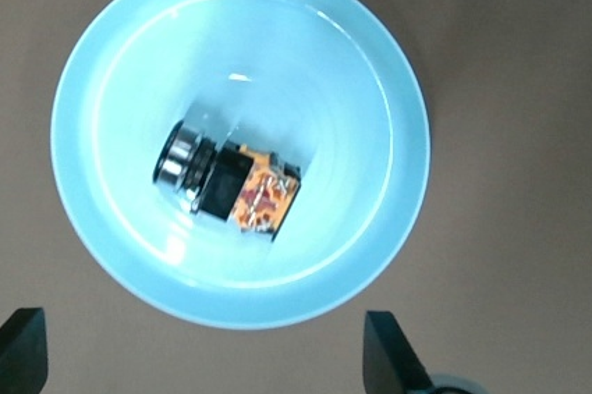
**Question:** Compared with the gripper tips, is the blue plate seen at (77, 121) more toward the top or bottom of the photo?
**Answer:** Top

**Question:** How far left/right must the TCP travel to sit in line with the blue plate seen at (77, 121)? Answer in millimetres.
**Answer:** 73 mm left

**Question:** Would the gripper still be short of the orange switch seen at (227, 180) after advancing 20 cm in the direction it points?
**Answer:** No

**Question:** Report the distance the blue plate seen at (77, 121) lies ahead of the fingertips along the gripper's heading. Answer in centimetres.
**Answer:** Approximately 11.8 cm

